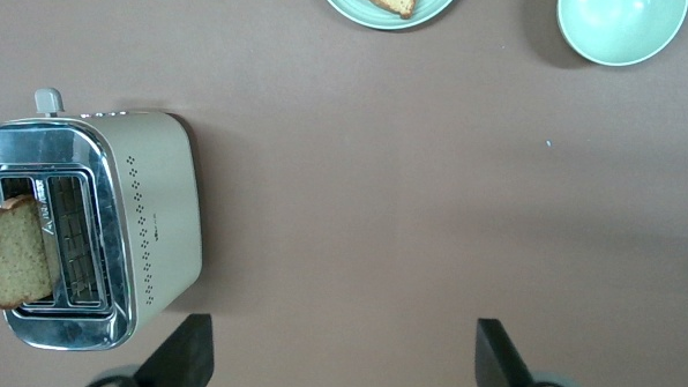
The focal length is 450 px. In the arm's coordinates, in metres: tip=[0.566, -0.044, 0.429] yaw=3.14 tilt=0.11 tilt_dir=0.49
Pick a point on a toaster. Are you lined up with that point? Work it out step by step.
Toaster: at (98, 227)
Where the gripper would land: (396, 174)
Offset right in the image ≈ -0.295 m
Offset up in the image ≈ -0.025 m
Image right, in the arm's axes = (cos(yaw), sin(yaw)) = (cos(3.14), sin(3.14)) = (-1.000, 0.002)
Image up, in the arm's axes = (-sin(yaw), cos(yaw)) = (-0.002, -1.000)
Move = offset right × image right + offset up × image up = -0.295 × (-1.000, 0.002) + (-0.025) × (-0.002, -1.000) = (0.295, 0.024) m
Target = tip + move = (0.566, -0.044) + (0.295, 0.024) = (0.861, -0.020) m
Distance to move = √(0.295² + 0.024²) = 0.296 m
Lined up (within 0.02 m)? 0.296 ≥ 0.02, so no
